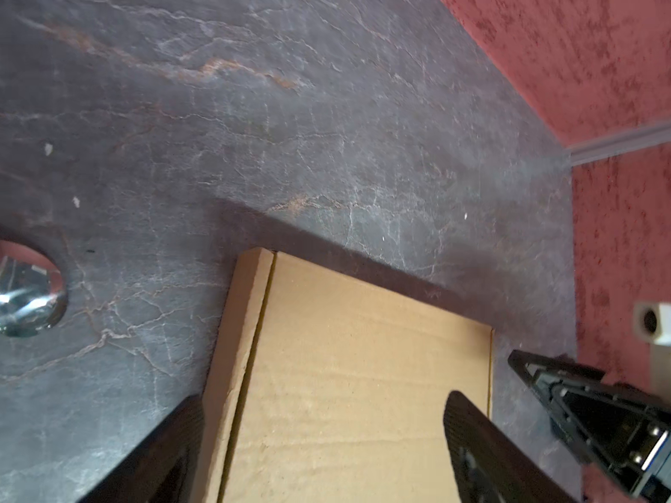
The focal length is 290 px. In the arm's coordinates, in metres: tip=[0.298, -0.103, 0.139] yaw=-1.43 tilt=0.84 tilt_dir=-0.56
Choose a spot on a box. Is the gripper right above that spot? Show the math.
Box: at (339, 366)
Where the gripper would land: (239, 359)
Gap right in the image ≈ 0.069 m
Gap up in the image ≈ -0.013 m
Image right, in the arm's axes = (cos(yaw), sin(yaw)) = (cos(-1.43), sin(-1.43)) = (0.140, -0.990)
Image up, in the arm's axes = (-sin(yaw), cos(yaw)) = (0.990, 0.140)
Move = gap right × image right + gap up × image up = 0.069 × (0.140, -0.990) + (-0.013) × (0.990, 0.140) = (-0.003, -0.070) m
Goal = tip + move = (0.298, -0.103) + (-0.003, -0.070) = (0.295, -0.173) m
Distance to move = √((-0.003)² + (-0.070)²) = 0.070 m
Lined up (within 0.02 m)? 0.070 ≥ 0.02, so no
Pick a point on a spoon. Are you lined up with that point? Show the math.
Spoon: at (11, 290)
Where the gripper would land: (239, 359)
Gap right in the image ≈ -0.101 m
Gap up in the image ≈ 0.037 m
Image right, in the arm's axes = (cos(yaw), sin(yaw)) = (cos(-1.43), sin(-1.43)) = (0.140, -0.990)
Image up, in the arm's axes = (-sin(yaw), cos(yaw)) = (0.990, 0.140)
Move = gap right × image right + gap up × image up = -0.101 × (0.140, -0.990) + 0.037 × (0.990, 0.140) = (0.022, 0.105) m
Goal = tip + move = (0.298, -0.103) + (0.022, 0.105) = (0.320, 0.002) m
Distance to move = √(0.022² + 0.105²) = 0.107 m
Lined up (within 0.02 m)? 0.107 ≥ 0.02, so no
